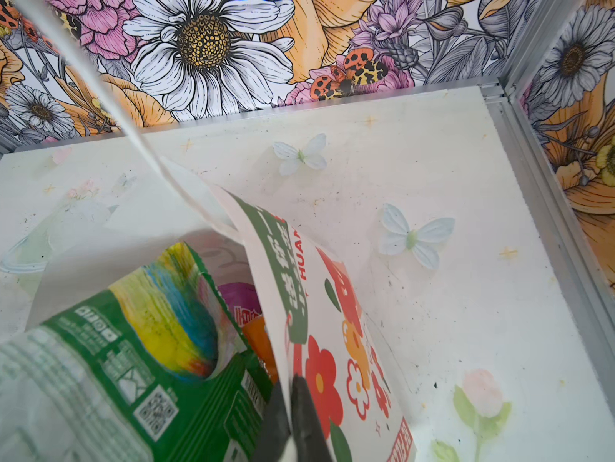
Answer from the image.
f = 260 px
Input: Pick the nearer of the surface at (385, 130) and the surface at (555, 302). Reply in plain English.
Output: In this photo, of the surface at (385, 130) and the surface at (555, 302), the one closer to the camera is the surface at (555, 302).
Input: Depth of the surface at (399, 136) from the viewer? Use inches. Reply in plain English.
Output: Seen from the camera, the surface at (399, 136) lies at a depth of 19.9 in.
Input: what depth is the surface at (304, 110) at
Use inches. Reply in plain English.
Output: The range from the camera to the surface at (304, 110) is 22.2 in.
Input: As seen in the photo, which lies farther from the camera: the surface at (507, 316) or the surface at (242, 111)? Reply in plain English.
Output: Ranking the surface at (507, 316) and the surface at (242, 111) by depth, the farther comes out as the surface at (242, 111).
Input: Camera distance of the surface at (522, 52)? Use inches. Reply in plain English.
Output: The surface at (522, 52) lies at roughly 20.0 in from the camera.
